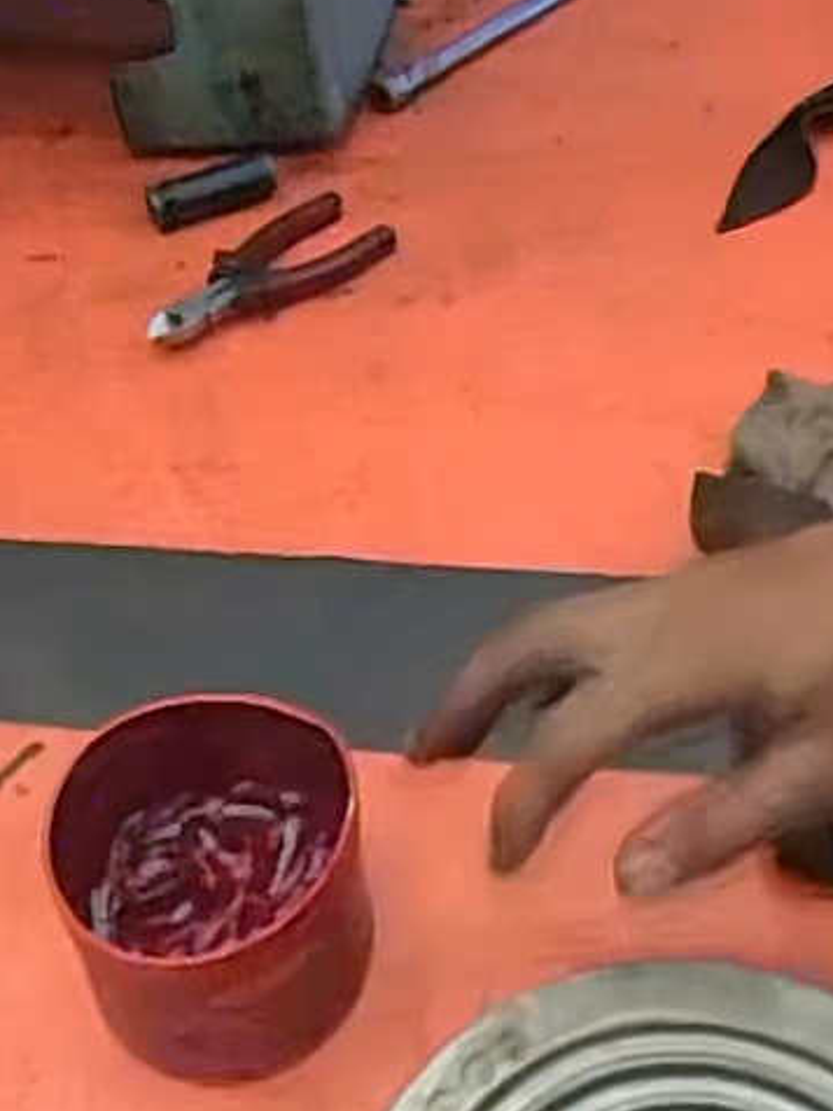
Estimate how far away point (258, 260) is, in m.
0.765
